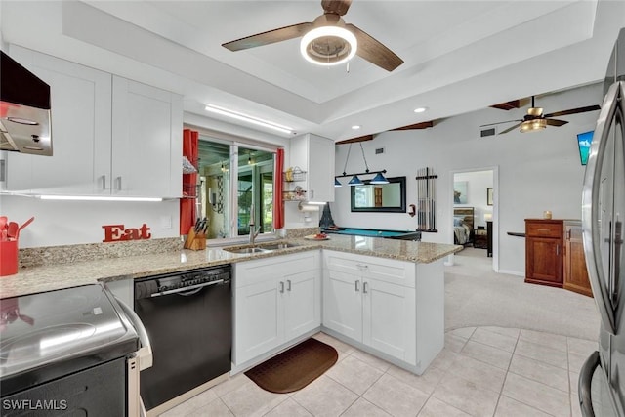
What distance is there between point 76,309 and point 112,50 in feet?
5.26

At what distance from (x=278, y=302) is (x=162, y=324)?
0.97 m

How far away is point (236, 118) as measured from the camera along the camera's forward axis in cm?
287

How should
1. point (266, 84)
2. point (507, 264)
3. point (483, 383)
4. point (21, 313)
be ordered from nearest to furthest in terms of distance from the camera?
point (21, 313)
point (483, 383)
point (266, 84)
point (507, 264)

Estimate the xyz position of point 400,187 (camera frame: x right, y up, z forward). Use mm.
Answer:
(2299, 559, 6941)

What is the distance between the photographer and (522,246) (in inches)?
205

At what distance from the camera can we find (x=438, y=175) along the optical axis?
20.6ft

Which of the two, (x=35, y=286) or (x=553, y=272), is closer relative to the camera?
(x=35, y=286)

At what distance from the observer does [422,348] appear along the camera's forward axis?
2.21 metres

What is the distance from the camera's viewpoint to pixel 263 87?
2.56 metres

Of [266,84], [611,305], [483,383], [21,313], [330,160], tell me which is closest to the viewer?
[611,305]

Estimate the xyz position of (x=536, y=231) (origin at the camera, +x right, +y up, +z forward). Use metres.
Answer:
(3.99, -0.42, 4.75)

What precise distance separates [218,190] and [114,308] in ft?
7.03

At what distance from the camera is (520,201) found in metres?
5.29

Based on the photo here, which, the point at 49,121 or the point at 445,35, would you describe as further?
the point at 445,35

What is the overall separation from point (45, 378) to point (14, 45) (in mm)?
2029

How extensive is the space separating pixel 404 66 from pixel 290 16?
1.10 metres

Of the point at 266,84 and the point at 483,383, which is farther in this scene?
the point at 266,84

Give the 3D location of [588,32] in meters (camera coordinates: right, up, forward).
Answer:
(1.71, 1.09, 1.66)

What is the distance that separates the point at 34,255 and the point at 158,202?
889 millimetres

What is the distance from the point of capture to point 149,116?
217 cm

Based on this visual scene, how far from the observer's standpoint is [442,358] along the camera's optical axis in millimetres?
2428

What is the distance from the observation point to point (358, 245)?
2.82 meters
